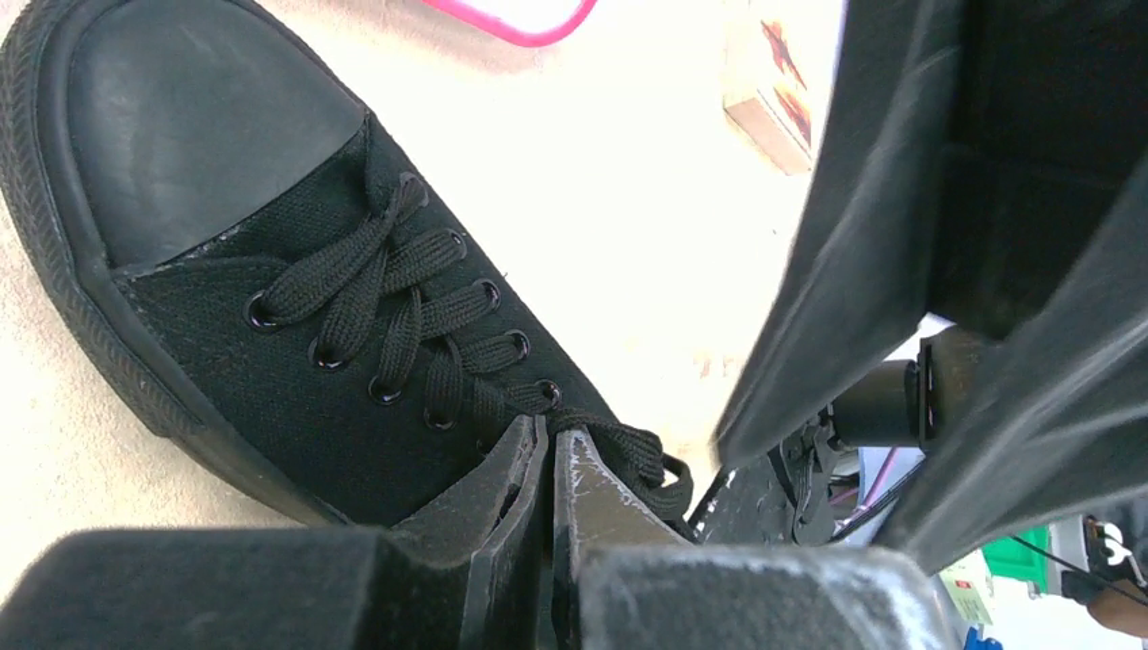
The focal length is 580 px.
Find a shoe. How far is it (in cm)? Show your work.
Pixel: (297, 317)
Opposite edges: (164, 435), (435, 194)
Size in pixels = √((435 − 164)² + (435 − 194)²) = 363 px
True size ≈ 8.4 cm
Depth = focal length × true size / size in pixels = 580 × 8.4 / 363 = 13.4 cm
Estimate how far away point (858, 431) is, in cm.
41.4
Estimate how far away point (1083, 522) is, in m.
1.13
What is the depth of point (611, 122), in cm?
29.2
